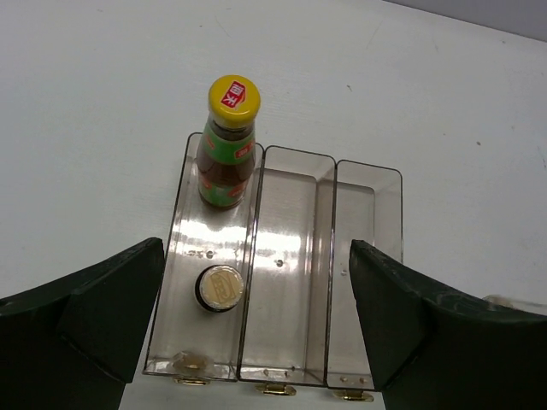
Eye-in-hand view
Question: Distance the end effector must still advance to come level with the yellow cap @ x=234, y=97?
Answer: around 0.103 m

Question: Robot self-check: advance 0.2 m in gripper direction; still short of the yellow-capped bottle @ x=226, y=145?
Answer: no

Question: The yellow-capped bottle @ x=226, y=145, left or right of the fingertips, and how much?
Answer: 0.024 m left

Question: In the left-right direction, how far is the yellow cap @ x=234, y=97 from the fingers?
Answer: 0.016 m left

